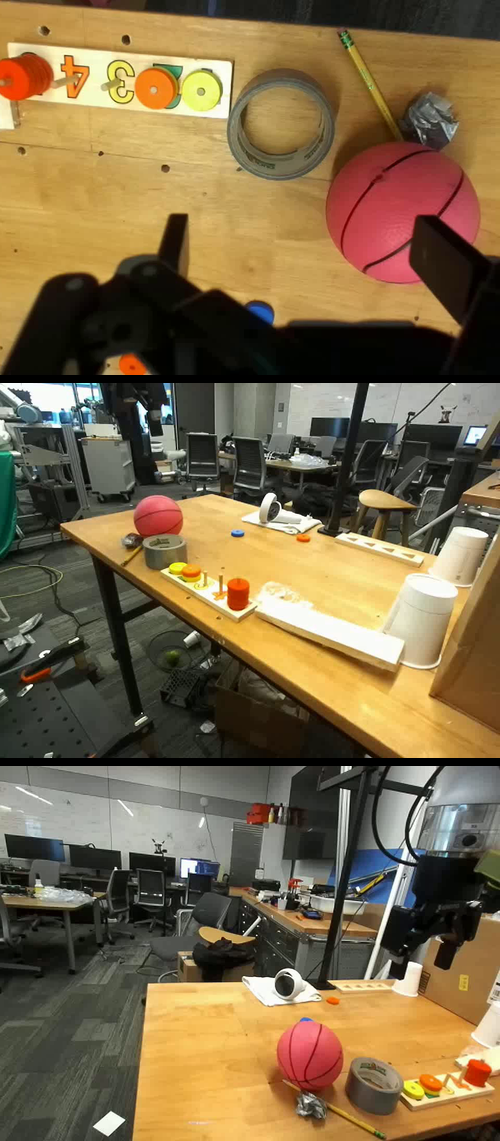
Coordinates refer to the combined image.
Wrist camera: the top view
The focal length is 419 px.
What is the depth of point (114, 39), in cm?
39.1
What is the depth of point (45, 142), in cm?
44.4
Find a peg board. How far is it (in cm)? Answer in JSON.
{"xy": [114, 83], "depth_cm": 40.1}
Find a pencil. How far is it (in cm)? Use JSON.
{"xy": [372, 86], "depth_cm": 37.1}
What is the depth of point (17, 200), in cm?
47.7
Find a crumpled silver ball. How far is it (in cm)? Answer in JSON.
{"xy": [430, 121], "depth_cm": 36.2}
